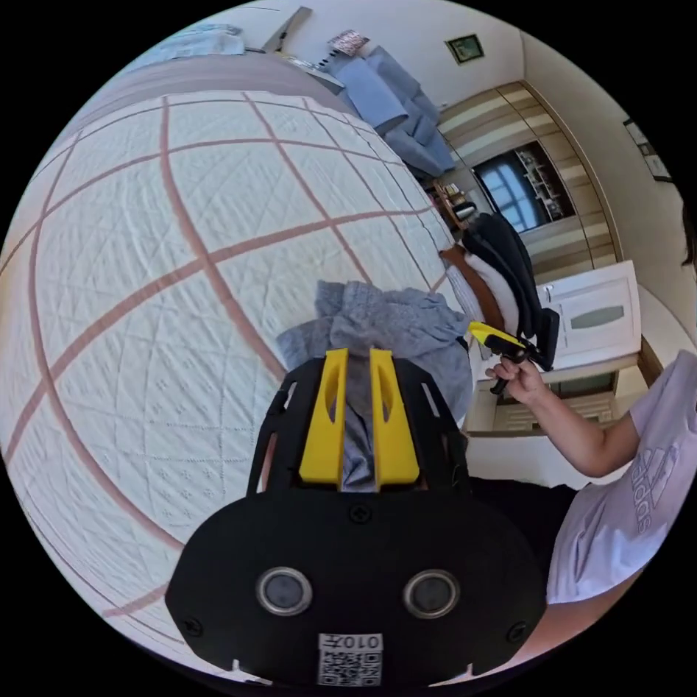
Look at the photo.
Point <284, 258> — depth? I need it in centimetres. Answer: 19.1 cm.
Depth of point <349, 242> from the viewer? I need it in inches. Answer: 10.2 in.
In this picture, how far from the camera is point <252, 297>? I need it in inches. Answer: 6.4 in.
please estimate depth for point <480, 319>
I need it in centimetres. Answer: 48.9 cm.
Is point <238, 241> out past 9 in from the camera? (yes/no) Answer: No.
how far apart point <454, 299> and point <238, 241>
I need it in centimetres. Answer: 49.5 cm.
